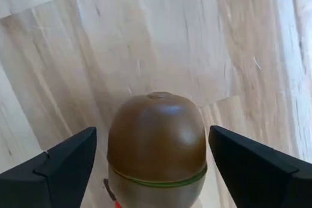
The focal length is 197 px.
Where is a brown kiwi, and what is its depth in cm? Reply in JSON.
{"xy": [156, 149], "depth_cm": 8.6}
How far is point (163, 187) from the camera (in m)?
0.087
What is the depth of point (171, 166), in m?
0.087
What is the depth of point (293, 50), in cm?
12.2
